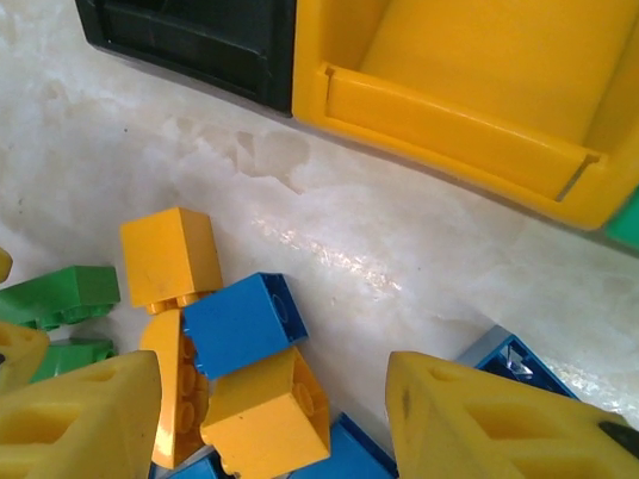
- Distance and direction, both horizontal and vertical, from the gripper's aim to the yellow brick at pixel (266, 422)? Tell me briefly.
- 0.2 centimetres to the left and 7.7 centimetres down.
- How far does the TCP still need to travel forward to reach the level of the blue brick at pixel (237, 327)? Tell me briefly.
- About 7.9 centimetres, forward only.
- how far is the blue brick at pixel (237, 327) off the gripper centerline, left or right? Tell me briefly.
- That's 1.4 centimetres to the left.
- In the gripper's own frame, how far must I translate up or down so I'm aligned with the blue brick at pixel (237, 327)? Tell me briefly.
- The gripper should go 5.7 centimetres down.
